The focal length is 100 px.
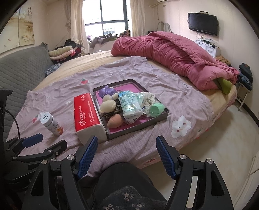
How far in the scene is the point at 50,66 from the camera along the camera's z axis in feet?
4.110

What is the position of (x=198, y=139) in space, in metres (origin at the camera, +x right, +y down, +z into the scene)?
(0.687, 0.288, 0.760)

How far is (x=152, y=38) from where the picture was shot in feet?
2.860

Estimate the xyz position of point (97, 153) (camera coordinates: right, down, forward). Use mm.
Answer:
(-91, 130, 276)

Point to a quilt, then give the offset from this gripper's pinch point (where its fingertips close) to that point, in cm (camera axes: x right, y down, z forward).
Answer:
[170,53], offset (33.1, -48.4, 51.1)

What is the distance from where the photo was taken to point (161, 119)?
340mm

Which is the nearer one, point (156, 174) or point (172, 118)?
point (172, 118)

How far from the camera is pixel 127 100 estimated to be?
1.007 ft

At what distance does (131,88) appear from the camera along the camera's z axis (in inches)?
20.43

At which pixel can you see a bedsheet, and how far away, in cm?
[170, 100], 41.1 cm

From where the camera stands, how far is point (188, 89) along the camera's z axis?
459 millimetres

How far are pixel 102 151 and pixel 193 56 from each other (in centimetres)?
68.2

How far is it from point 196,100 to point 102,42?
119.07 inches

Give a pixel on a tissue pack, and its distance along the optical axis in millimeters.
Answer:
(131,105), 296 millimeters

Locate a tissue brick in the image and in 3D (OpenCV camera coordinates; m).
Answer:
[86,111], at (-0.124, 0.004, 0.279)

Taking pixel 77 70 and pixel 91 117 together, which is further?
pixel 77 70

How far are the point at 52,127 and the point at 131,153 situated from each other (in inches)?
11.34

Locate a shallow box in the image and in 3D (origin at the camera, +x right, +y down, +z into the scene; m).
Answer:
(161, 116), at (0.114, 0.021, 0.330)

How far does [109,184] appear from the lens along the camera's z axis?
0.604ft

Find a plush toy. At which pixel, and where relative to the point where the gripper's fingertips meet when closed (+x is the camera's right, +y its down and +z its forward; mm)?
(108, 105), offset (-63, -53, 182)

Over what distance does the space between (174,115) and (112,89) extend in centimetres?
25.2

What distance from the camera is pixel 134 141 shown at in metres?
0.296

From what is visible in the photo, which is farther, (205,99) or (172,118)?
(205,99)
